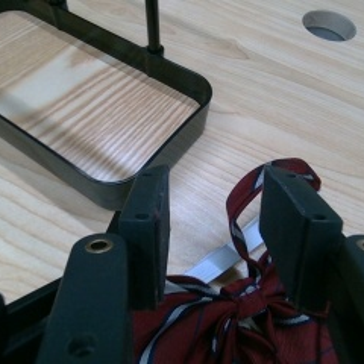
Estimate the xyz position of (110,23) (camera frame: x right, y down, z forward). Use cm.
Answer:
(-6.2, -13.7, 28.5)

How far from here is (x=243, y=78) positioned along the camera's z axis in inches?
10.02

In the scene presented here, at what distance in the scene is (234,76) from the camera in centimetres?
25.6

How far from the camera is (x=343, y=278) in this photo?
0.067m

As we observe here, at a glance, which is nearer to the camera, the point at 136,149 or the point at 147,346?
the point at 147,346

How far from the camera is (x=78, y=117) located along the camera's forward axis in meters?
0.213

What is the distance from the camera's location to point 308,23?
0.311m

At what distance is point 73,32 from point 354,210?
236 millimetres

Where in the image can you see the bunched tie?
(233, 319)

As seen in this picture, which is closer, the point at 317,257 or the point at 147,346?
the point at 317,257

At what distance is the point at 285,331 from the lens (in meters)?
0.149

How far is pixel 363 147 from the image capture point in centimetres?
22.2

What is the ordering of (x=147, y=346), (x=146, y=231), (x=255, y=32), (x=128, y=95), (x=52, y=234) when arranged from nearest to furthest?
(x=146, y=231)
(x=147, y=346)
(x=52, y=234)
(x=128, y=95)
(x=255, y=32)

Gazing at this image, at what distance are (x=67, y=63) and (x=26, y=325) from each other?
217 millimetres

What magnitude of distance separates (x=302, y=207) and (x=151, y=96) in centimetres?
16.9

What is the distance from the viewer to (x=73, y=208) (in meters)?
0.187

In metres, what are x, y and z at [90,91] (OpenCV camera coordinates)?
(-0.062, -0.062, 0.226)

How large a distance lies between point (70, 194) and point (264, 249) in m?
0.114
